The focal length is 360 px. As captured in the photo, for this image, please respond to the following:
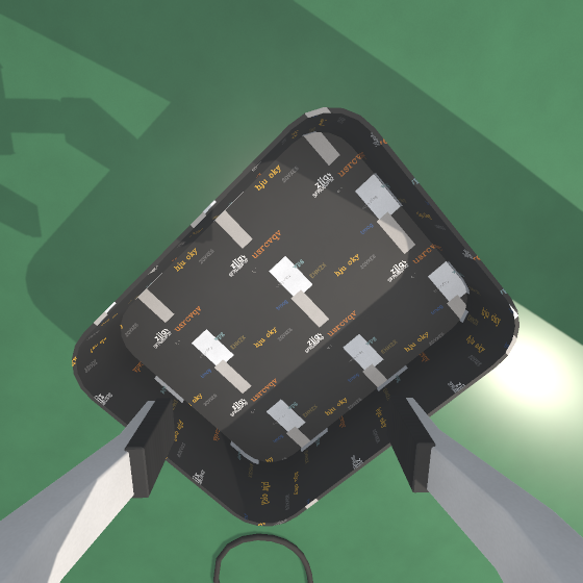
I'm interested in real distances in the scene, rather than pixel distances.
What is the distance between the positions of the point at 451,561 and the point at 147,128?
0.458 m

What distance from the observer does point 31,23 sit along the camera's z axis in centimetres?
22.6

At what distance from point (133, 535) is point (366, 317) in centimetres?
29.7

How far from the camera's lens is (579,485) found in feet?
1.059

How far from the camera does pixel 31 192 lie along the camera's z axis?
25.3cm

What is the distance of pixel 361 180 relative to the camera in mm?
250

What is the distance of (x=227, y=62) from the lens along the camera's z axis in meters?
0.233

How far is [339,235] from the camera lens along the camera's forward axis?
0.852 ft

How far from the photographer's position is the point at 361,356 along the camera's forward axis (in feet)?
0.934

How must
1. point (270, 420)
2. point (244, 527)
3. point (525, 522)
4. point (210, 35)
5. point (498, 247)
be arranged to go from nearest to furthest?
point (525, 522)
point (210, 35)
point (498, 247)
point (270, 420)
point (244, 527)

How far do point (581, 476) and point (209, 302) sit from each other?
360 millimetres

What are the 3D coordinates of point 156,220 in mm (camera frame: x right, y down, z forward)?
(-97, -51, 259)

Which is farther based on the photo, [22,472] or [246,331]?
[22,472]

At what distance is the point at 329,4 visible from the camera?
0.225m

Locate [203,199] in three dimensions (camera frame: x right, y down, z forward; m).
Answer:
(-0.062, -0.065, 0.255)

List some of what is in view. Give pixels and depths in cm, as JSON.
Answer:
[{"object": "bin", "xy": [300, 321], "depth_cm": 27.7}]

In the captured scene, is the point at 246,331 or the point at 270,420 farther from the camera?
the point at 270,420

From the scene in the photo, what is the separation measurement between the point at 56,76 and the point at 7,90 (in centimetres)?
3.4
